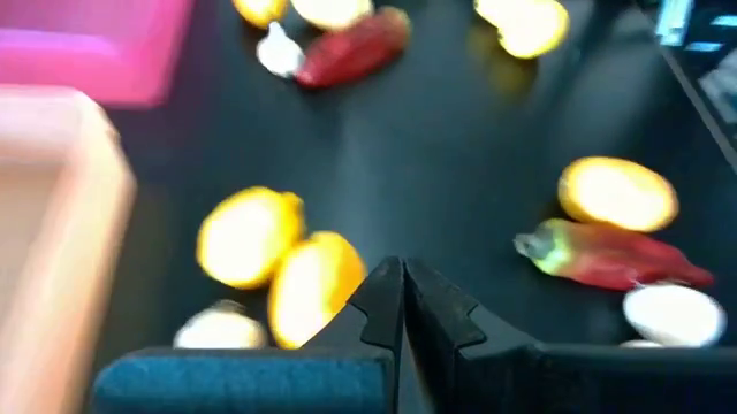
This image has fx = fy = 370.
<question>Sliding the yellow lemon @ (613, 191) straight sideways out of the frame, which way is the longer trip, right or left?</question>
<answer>Left.</answer>
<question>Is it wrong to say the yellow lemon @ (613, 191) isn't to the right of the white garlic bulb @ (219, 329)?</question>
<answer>Yes.</answer>
